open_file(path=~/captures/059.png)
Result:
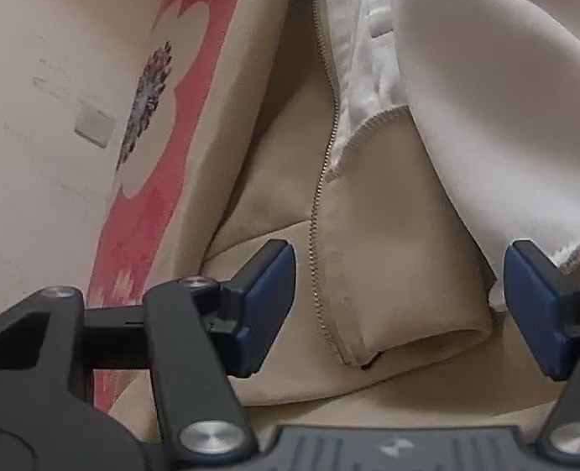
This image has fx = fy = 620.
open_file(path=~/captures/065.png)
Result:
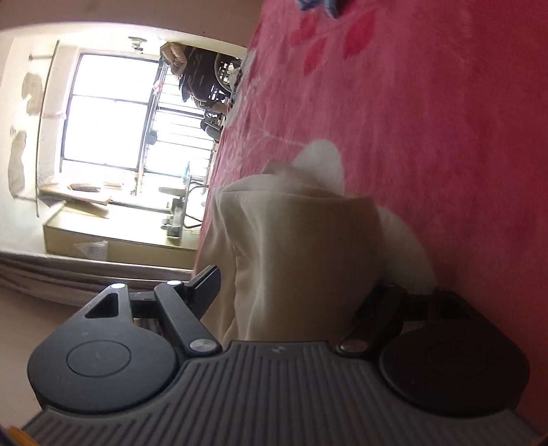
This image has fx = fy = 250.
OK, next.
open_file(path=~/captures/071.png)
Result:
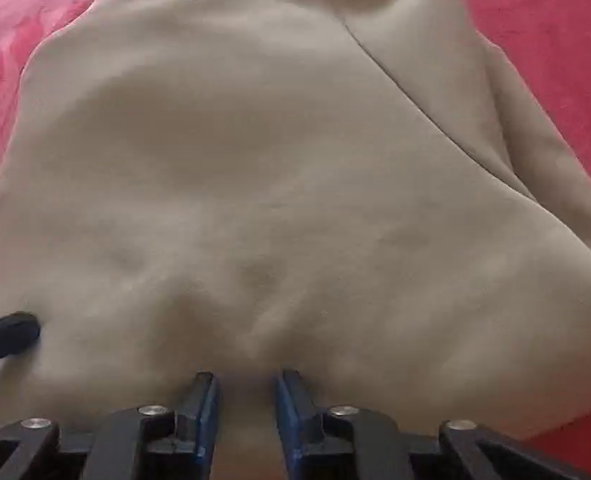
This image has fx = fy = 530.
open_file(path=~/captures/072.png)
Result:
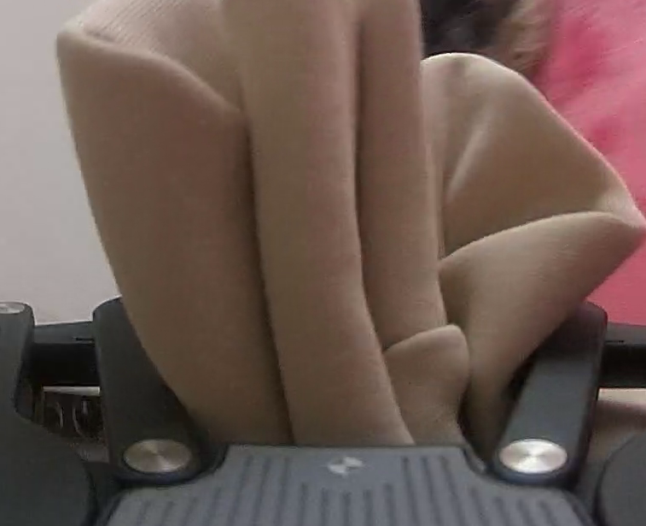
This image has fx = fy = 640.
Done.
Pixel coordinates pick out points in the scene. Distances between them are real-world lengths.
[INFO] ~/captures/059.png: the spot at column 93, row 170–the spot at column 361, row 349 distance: 1291 millimeters
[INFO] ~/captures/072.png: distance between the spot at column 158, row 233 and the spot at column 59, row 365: 29 millimeters
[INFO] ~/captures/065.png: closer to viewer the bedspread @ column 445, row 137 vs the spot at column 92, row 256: the bedspread @ column 445, row 137
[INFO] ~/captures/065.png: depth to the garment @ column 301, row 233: 102 millimeters
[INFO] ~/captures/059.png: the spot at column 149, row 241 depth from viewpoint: 455 millimeters
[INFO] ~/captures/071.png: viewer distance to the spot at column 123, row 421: 85 millimeters
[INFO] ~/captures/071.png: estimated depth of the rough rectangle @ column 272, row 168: 187 millimeters
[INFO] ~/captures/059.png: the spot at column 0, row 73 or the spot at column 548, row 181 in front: the spot at column 548, row 181
